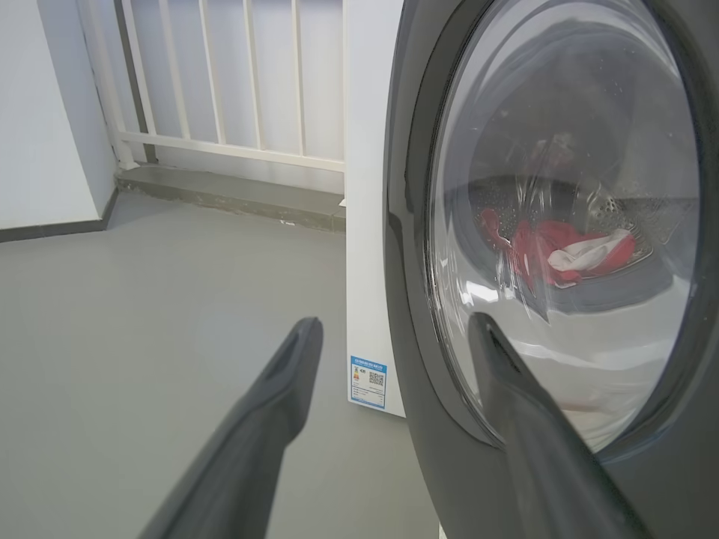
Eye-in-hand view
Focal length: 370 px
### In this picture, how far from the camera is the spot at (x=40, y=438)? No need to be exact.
roughly 23 in

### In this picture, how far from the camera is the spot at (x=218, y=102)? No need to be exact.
roughly 49 in

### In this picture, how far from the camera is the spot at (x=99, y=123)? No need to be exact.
roughly 51 in

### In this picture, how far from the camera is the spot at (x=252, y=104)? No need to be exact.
roughly 47 in

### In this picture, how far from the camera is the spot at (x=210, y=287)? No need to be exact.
roughly 38 in

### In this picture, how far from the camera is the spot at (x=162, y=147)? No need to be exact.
roughly 57 in

